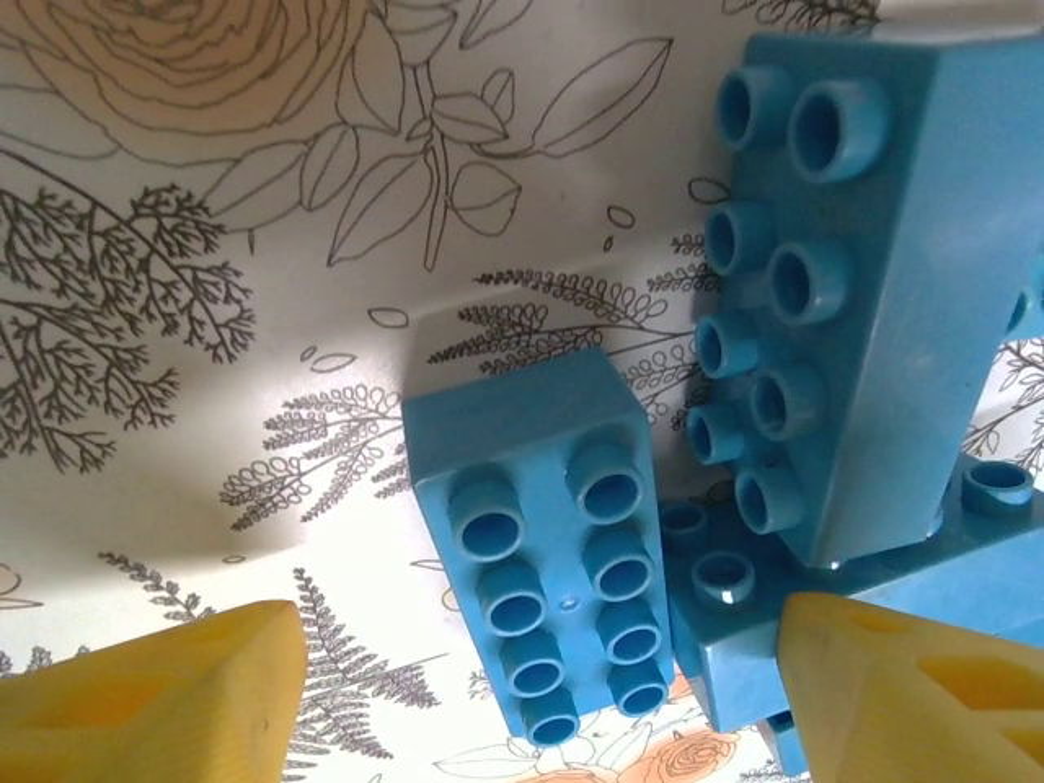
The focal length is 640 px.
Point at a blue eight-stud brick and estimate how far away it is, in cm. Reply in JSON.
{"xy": [547, 573], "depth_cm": 9.2}
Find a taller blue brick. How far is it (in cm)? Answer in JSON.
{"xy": [849, 294], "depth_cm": 6.8}
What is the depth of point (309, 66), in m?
0.070
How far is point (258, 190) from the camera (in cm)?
7.5
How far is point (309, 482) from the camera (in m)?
0.098
